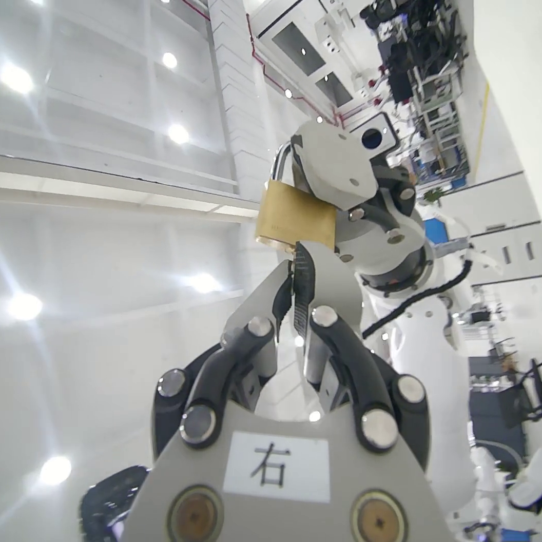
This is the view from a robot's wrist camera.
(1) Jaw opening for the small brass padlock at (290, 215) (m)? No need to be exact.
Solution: 0.05 m
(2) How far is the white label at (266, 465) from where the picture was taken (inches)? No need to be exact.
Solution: 2 in
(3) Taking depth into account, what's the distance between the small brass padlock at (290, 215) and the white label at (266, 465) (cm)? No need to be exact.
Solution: 11 cm
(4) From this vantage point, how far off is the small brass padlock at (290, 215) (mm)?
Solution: 137 mm
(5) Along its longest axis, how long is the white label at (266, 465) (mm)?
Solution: 23 mm
